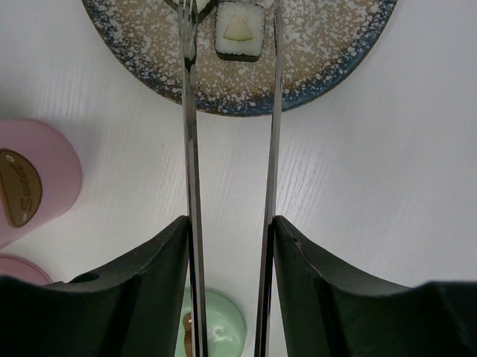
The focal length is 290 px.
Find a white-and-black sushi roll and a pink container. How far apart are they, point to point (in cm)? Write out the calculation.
White-and-black sushi roll: at (239, 20), depth: about 23.5 cm
Pink container: at (40, 166), depth: about 23.2 cm
Difference in the image plane: about 19.9 cm
Depth difference = 23.5 - 23.2 = 0.3 cm
Straight-line distance = sqrt(difference in the image plane^2 + depth difference^2) = sqrt(19.9^2 + 0.3^2) = 19.9 cm
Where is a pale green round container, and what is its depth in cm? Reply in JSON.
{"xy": [226, 323], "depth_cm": 31.6}
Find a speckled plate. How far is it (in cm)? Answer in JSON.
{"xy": [330, 35], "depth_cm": 25.8}
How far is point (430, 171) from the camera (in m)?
0.296
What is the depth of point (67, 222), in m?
0.304
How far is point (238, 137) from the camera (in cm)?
28.5
